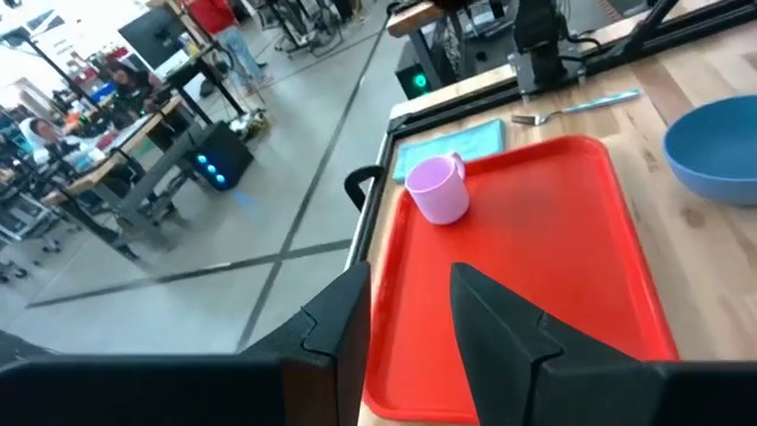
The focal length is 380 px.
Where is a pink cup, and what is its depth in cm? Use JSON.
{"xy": [438, 189], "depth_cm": 59.3}
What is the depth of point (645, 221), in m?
0.484
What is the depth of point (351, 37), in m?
5.215
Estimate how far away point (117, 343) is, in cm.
265.8
